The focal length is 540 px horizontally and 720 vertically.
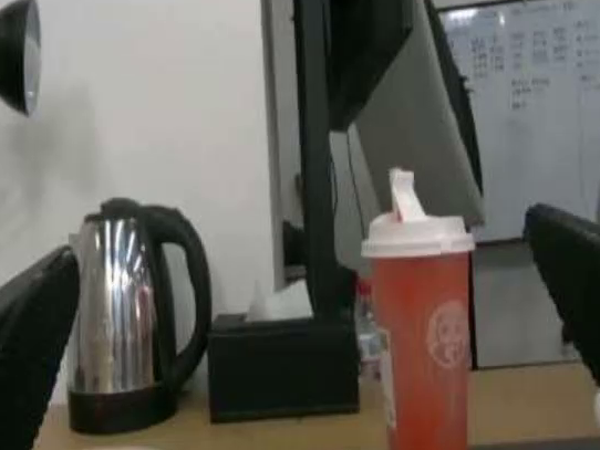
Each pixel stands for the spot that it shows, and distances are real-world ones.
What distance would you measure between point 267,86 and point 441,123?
107.0 cm

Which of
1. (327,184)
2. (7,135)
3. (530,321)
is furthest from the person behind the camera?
(530,321)

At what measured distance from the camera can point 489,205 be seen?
9.394 ft

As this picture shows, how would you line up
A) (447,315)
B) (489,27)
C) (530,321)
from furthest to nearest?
(530,321)
(489,27)
(447,315)

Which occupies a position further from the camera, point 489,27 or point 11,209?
point 489,27

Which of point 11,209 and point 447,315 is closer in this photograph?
point 447,315

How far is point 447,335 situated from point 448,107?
1461mm

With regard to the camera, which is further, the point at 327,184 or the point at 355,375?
the point at 327,184

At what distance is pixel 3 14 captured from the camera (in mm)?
664

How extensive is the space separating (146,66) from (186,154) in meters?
0.128

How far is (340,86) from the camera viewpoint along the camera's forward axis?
112.4cm

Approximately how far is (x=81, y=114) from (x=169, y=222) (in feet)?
0.810

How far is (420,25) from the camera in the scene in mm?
1711

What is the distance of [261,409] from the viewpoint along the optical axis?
0.723 meters

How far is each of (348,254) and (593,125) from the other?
52.04 inches

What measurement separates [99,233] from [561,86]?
265.1cm

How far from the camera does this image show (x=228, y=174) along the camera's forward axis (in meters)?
0.863

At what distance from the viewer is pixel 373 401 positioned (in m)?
0.769

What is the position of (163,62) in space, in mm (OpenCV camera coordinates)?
(-225, -200, 861)

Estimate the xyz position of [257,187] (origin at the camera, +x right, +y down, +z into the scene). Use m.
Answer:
(-0.070, -0.045, 0.864)

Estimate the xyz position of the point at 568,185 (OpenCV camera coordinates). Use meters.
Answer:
(1.344, -0.154, 2.822)

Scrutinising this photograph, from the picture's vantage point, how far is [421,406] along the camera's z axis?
0.418m

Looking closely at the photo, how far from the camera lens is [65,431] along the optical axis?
0.724m
